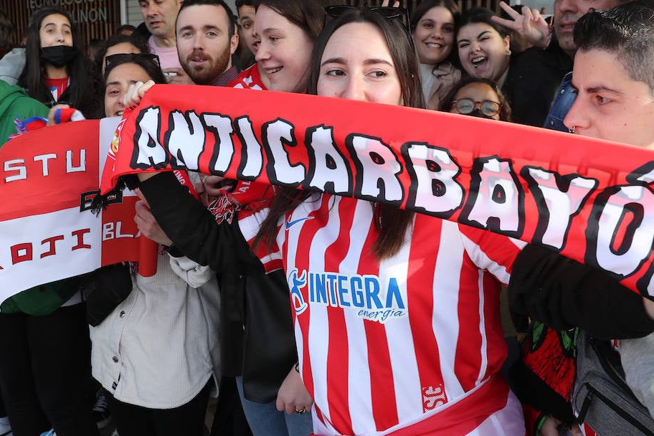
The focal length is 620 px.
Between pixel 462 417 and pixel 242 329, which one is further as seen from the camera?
pixel 242 329

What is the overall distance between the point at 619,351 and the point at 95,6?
954 cm

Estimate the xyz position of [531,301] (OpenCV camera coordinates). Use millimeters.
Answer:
(397, 163, 1272)

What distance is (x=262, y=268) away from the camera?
5.88 ft

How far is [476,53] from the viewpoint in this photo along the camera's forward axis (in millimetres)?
3277

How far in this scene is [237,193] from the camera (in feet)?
6.18

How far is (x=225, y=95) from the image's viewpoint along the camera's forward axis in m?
1.56

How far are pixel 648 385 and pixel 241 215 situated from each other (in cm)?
106

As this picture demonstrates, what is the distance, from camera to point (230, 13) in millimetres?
2876

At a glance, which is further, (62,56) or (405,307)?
(62,56)

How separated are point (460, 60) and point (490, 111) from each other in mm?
952

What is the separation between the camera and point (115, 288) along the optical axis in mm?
2175

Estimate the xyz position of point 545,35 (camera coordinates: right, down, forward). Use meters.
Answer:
(0.98, -0.82, 2.88)

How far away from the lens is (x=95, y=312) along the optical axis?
2.20 meters

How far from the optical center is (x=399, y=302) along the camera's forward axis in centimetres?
141

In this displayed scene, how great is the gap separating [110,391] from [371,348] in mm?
1262

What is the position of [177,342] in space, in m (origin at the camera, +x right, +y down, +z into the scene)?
(-0.53, 0.44, 2.19)

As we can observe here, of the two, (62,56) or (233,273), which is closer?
(233,273)

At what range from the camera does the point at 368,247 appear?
56.9 inches

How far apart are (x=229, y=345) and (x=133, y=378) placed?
485mm

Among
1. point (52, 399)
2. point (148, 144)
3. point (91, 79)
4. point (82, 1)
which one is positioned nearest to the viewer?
point (148, 144)

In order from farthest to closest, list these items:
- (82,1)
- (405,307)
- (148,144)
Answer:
(82,1) > (148,144) > (405,307)

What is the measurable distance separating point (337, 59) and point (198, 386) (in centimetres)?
130
